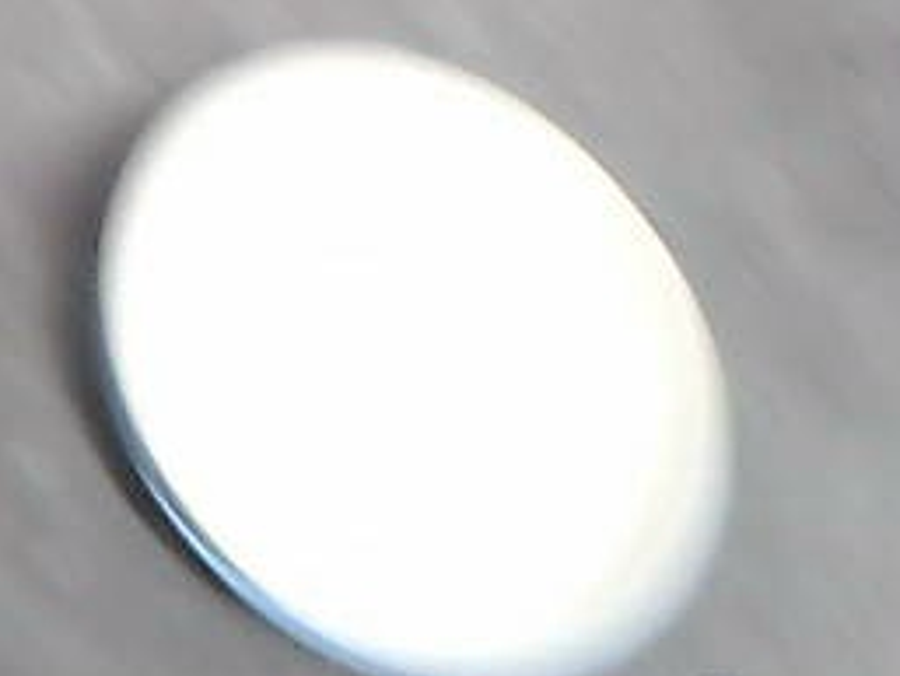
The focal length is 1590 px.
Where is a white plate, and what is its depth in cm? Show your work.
Pixel: (407, 362)
Opposite edges: (155, 118), (663, 626)
Span in the image = √((663 − 155)² + (626 − 118)²) = 718 px
True span ≈ 22.6 cm
Distance from the camera = focal length × true span ÷ span in the image = 1590 × 22.6 ÷ 718 = 50.0 cm
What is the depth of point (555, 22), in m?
0.605
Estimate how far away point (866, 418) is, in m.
0.566
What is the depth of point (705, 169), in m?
0.596
